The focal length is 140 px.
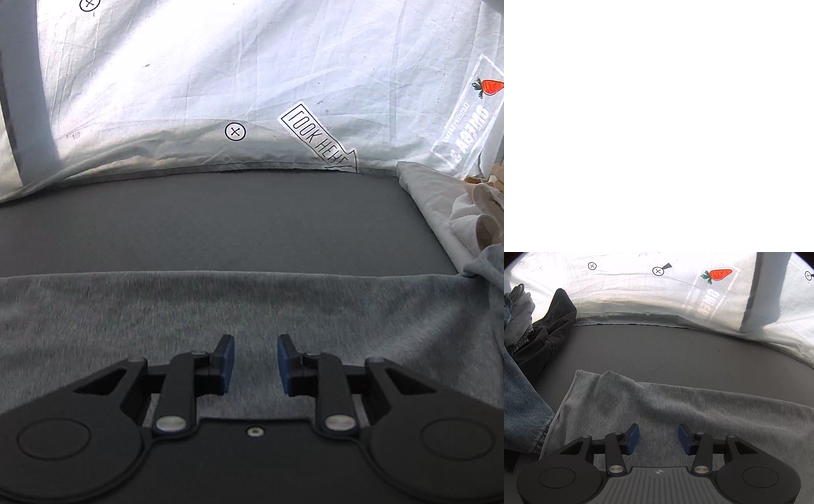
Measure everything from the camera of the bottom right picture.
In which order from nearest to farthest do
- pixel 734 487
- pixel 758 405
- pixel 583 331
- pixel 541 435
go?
pixel 734 487 → pixel 541 435 → pixel 758 405 → pixel 583 331

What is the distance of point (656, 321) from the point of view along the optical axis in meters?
0.333

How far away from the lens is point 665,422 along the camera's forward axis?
176 mm

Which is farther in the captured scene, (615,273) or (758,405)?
(615,273)

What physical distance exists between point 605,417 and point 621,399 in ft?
0.116

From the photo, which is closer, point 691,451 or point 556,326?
point 691,451

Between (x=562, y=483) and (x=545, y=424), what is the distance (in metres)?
0.134

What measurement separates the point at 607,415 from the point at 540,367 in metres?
0.181

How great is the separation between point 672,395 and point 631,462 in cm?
10.5

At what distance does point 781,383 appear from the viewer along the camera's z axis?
0.223m

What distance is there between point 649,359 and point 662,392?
0.076 meters

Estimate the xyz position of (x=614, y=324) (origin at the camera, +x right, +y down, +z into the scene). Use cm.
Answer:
(-11.6, -18.4, 34.5)

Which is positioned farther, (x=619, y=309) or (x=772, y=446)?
(x=619, y=309)

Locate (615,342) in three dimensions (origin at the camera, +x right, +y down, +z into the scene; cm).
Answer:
(-9.1, -11.0, 29.0)

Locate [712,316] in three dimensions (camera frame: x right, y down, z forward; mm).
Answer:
(137, -194, 311)

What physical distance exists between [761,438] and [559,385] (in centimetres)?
32.2

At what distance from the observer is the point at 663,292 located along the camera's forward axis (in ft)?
0.989

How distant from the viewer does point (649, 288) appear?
29.9 cm

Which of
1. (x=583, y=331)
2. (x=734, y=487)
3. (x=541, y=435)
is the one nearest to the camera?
(x=734, y=487)

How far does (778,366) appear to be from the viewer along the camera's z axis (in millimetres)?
257

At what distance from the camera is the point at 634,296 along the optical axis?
0.325 metres

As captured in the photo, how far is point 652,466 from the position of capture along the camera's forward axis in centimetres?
14.3

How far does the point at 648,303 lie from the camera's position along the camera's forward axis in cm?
33.2
